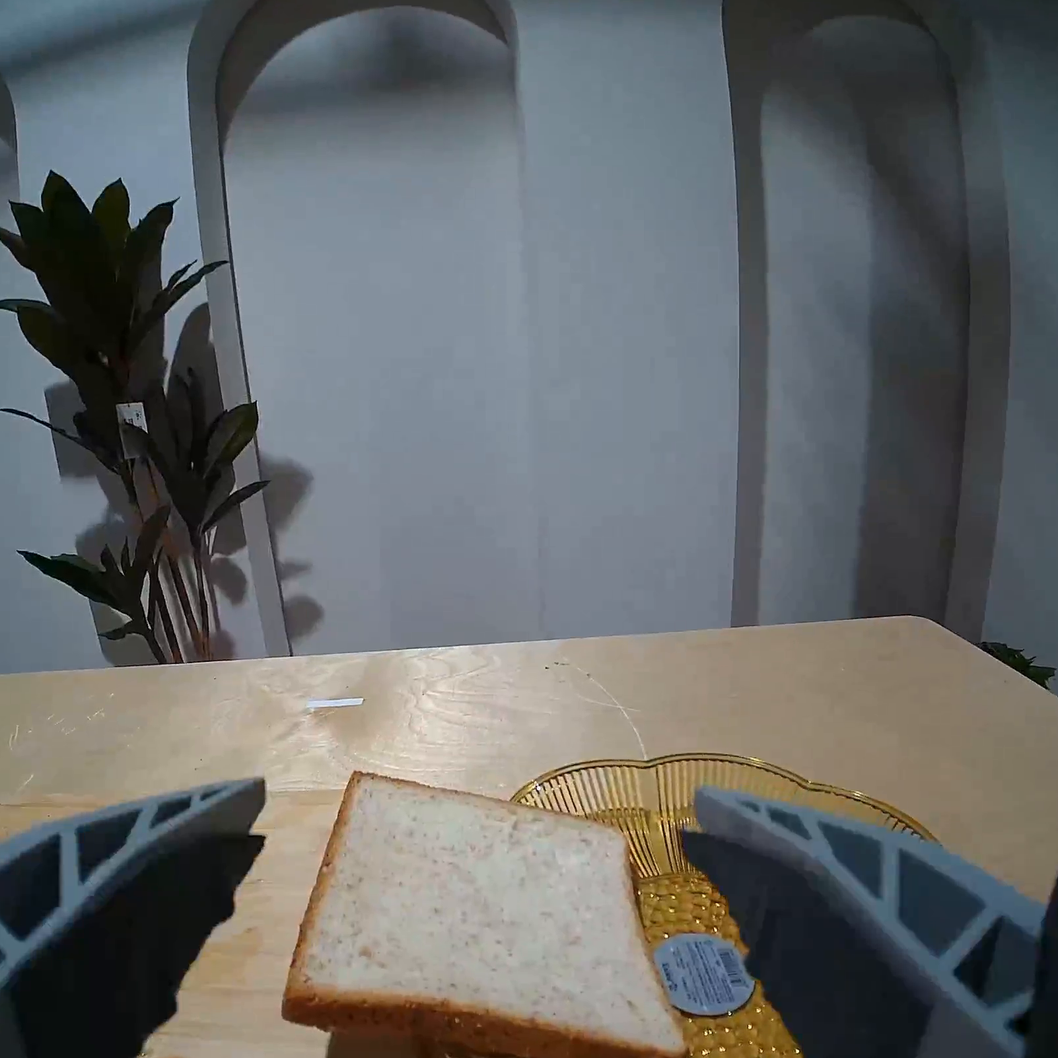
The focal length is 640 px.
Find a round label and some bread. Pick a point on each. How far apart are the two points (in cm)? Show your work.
Round label: at (705, 977), depth ≈ 23.4 cm
Bread: at (476, 922), depth ≈ 22.4 cm
Difference in the image plane ≈ 9.3 cm
Depth difference = 23.4 - 22.4 = 1.0 cm
Distance = √(difference in the image plane² + depth difference²) = √(9.3² + 1.0²) = 9.4 cm
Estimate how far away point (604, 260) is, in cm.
147.2
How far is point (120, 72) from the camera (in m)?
1.318
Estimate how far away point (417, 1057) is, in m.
0.199
